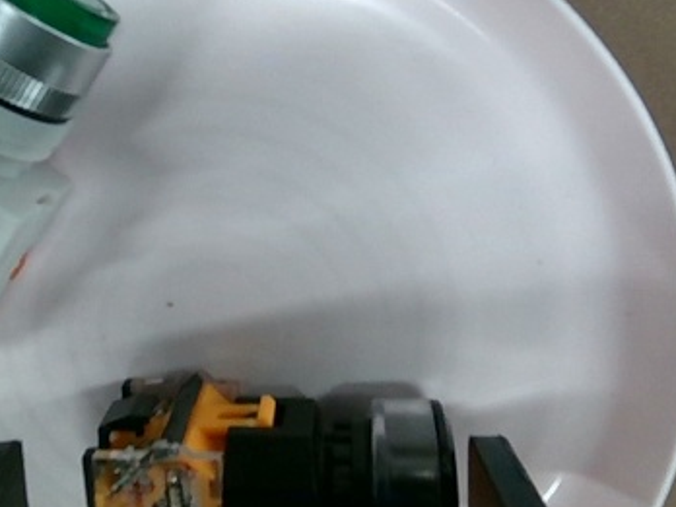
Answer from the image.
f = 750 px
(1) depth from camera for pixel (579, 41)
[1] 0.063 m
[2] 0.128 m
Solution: 2
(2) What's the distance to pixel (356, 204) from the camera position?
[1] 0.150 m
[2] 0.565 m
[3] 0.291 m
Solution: 1
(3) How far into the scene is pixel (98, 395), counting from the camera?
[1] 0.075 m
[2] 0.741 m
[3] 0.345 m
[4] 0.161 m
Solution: 4
